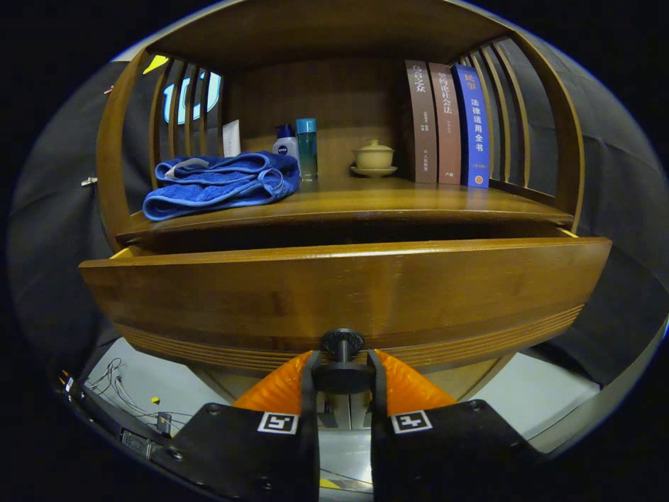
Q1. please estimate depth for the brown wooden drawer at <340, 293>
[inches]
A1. 4.8 inches

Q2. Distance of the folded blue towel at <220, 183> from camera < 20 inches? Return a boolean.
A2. true

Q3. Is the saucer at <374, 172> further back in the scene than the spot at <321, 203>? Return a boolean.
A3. true

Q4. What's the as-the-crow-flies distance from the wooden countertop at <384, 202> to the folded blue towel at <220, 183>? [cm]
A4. 16.9 centimeters

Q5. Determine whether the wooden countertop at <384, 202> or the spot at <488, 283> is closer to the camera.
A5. the spot at <488, 283>

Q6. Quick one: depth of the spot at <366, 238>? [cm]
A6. 17.5 centimeters

